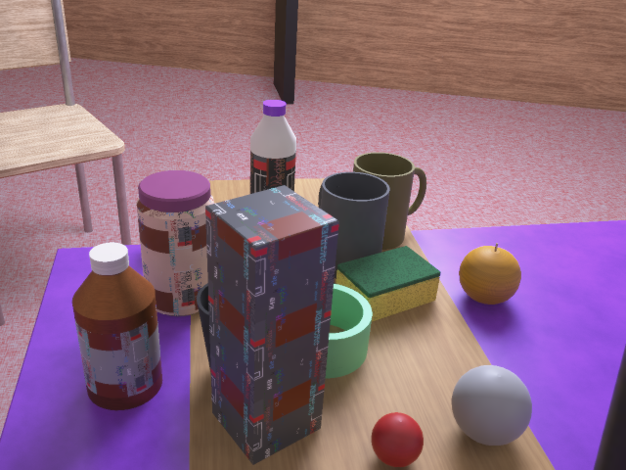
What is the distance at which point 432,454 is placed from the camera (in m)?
0.521

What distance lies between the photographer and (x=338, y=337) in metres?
0.573

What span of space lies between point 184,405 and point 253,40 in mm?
3628

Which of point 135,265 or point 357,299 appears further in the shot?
point 135,265

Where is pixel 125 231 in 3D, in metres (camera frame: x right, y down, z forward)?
(-0.552, -0.010, 1.810)

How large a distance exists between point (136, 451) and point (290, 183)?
1.428 feet

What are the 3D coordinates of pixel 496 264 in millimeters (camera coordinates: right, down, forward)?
(203, 33, 681)

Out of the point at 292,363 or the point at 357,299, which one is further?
the point at 357,299

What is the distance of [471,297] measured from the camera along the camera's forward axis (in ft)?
2.311

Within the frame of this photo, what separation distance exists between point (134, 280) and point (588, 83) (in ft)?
12.513

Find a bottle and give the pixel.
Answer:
[117, 331]

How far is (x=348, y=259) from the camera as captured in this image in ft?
2.387

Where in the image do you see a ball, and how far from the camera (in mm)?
(397,440), 485 mm

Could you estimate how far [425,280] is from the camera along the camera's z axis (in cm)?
68.7

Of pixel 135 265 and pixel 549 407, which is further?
pixel 135 265

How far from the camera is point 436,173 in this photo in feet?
9.140

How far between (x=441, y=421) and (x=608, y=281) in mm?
356

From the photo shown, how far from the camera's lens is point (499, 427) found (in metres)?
0.497

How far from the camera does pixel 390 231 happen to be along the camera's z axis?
79.9 centimetres
